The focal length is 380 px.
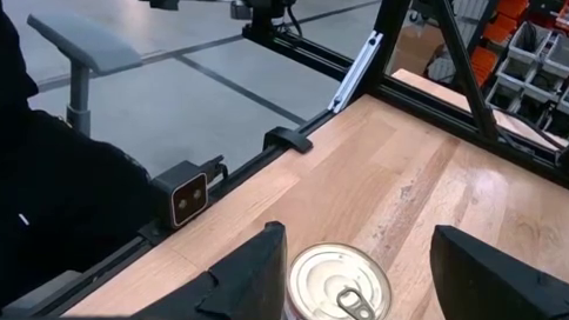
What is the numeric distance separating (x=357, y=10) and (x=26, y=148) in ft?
12.744

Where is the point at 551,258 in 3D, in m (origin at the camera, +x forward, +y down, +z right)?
(0.410, 0.115, 0.313)

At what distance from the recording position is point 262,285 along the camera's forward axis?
7.7 cm

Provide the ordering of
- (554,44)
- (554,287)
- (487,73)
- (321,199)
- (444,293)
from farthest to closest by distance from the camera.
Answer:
(487,73)
(554,44)
(321,199)
(444,293)
(554,287)

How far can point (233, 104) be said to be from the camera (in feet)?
7.224

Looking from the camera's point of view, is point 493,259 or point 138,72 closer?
point 493,259

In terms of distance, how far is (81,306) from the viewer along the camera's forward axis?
28.9 centimetres

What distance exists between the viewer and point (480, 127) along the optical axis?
577mm

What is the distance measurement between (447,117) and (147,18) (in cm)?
286.3

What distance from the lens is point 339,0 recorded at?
3.968 m

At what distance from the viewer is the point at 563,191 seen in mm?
528

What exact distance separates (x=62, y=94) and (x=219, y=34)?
4.276 feet

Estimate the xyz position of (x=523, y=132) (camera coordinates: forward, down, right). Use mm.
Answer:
(634, -50, 423)

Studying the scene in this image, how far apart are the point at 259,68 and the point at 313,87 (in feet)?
1.297

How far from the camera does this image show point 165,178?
0.339 meters

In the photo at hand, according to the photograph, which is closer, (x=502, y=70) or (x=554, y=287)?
(x=554, y=287)

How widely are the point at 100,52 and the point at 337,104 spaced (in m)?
0.479

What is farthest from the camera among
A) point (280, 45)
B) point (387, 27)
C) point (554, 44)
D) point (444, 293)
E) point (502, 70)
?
point (502, 70)

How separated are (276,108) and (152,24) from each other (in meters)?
1.318

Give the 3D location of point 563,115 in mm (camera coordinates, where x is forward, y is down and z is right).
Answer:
(1853, -233, 1460)

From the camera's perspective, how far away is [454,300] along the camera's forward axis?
0.084m

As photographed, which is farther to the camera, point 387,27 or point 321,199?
point 387,27

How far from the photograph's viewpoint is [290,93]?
95.37 inches
